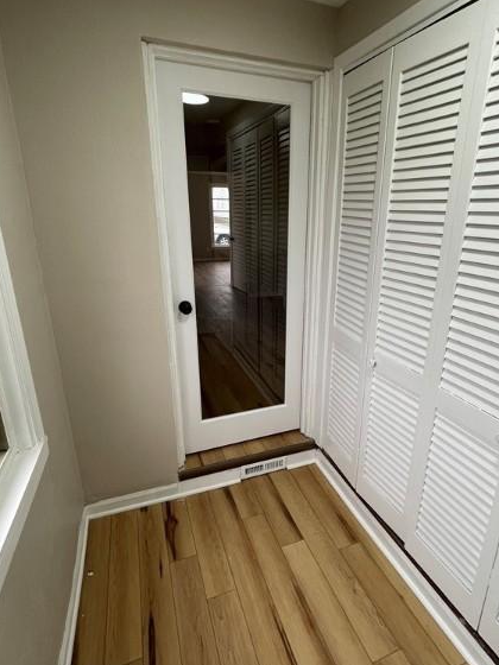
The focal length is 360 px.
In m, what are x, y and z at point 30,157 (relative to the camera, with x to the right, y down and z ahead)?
(-0.77, -0.62, 1.35)

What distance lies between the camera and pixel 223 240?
188 cm

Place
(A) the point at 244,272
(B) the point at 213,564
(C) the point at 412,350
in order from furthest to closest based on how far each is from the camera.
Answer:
(A) the point at 244,272 > (B) the point at 213,564 > (C) the point at 412,350

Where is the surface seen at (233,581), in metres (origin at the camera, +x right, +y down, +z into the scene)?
(-0.06, 1.01, 1.47)

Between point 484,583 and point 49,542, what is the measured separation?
1401 mm

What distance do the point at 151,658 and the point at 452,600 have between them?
41.8 inches

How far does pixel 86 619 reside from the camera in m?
1.38

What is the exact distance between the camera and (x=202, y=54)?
4.83 feet

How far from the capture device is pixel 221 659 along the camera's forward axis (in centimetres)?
122

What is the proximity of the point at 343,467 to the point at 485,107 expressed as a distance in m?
1.64

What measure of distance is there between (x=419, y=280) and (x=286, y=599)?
1.31 meters

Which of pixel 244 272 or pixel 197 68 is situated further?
pixel 244 272

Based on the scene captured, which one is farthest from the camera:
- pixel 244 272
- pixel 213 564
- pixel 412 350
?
pixel 244 272

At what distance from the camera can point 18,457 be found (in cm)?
114

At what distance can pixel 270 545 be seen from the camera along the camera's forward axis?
1617 millimetres

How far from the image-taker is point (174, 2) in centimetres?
136

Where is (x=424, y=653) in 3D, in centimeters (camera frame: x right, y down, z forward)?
(60, 110, 118)

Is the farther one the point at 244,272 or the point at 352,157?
the point at 244,272

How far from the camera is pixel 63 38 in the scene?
1.29 m

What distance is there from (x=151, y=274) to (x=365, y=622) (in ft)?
5.21

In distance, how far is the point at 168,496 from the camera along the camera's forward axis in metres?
1.91

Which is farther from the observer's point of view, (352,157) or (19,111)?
(352,157)

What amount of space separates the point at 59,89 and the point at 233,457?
70.6 inches
